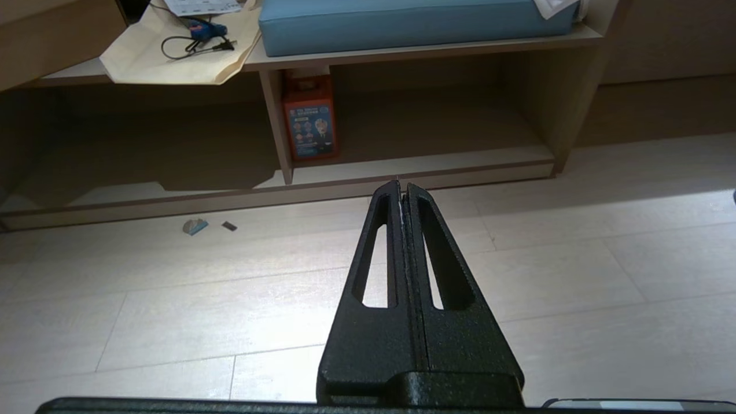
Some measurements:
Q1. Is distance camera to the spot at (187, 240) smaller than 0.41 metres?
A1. No

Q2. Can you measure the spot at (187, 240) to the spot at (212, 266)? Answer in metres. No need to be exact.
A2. 0.13

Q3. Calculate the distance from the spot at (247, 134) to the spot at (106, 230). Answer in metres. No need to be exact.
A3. 0.48

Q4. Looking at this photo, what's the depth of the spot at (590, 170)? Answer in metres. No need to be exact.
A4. 1.15

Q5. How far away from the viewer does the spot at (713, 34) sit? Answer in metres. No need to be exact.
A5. 1.41

